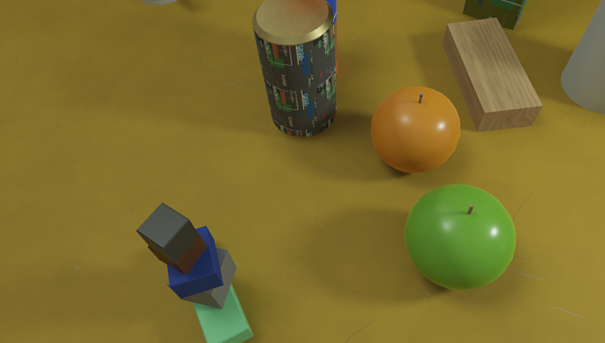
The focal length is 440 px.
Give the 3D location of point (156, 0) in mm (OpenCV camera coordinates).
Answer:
(-189, -221, 574)

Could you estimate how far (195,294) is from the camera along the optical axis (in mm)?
298

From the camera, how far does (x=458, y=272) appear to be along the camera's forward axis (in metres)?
0.30

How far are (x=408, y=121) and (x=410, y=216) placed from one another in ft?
0.26

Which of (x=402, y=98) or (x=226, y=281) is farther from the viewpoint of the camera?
(x=402, y=98)

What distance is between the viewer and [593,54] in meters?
0.40

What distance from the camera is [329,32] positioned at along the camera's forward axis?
0.35 metres

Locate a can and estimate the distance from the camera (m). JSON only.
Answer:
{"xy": [297, 63], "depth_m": 0.355}

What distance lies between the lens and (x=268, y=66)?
369 mm

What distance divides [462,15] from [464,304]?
0.34 meters

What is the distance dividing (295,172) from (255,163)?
4.1 cm

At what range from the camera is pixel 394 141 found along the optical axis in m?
0.36

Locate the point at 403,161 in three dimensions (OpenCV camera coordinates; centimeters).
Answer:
(8.4, -0.8, 36.8)

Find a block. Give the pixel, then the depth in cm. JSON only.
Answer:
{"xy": [168, 232], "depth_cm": 24.9}

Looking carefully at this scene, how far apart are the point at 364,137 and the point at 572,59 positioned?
0.700 feet

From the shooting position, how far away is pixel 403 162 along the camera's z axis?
369mm

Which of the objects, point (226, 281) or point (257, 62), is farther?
point (257, 62)

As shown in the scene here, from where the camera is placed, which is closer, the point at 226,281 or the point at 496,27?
the point at 226,281

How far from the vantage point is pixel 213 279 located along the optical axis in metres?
0.29
